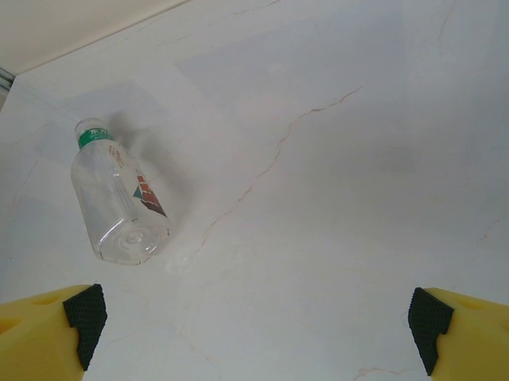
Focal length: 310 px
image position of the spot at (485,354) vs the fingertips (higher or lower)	lower
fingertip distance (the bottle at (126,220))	19.8 cm
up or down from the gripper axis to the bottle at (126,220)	down
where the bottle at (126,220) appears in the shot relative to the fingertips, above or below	above
